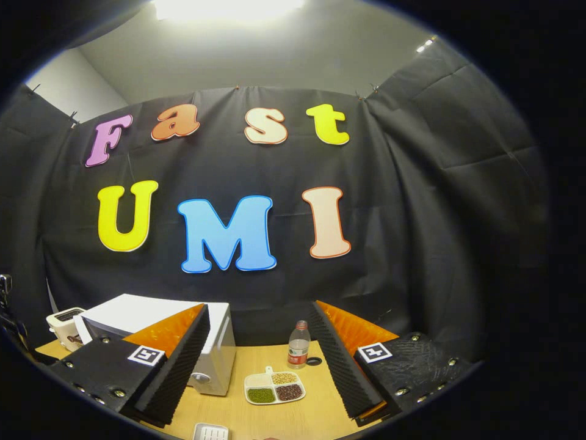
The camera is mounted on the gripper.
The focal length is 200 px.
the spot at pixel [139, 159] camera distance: 0.577 metres
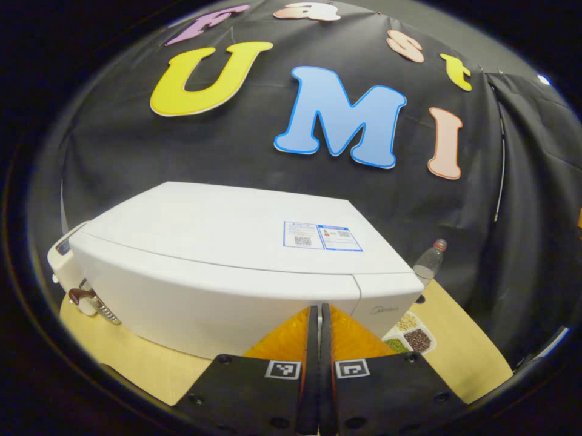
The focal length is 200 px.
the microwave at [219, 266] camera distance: 0.153 metres
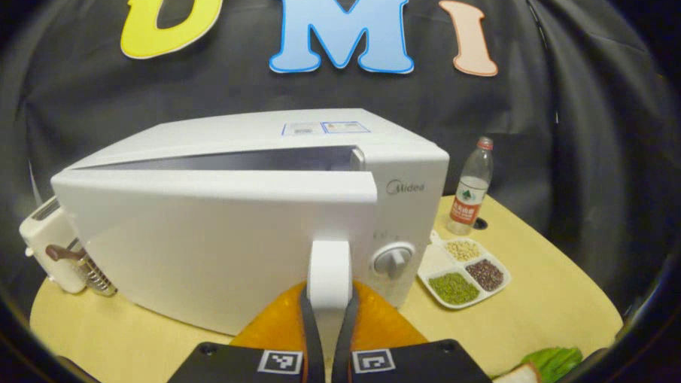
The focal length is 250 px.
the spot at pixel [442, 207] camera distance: 0.590 metres
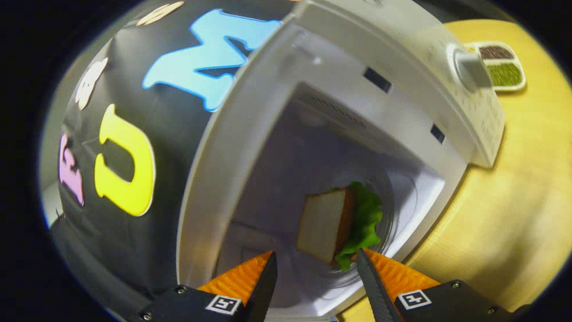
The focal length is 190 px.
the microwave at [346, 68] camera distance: 0.091 metres
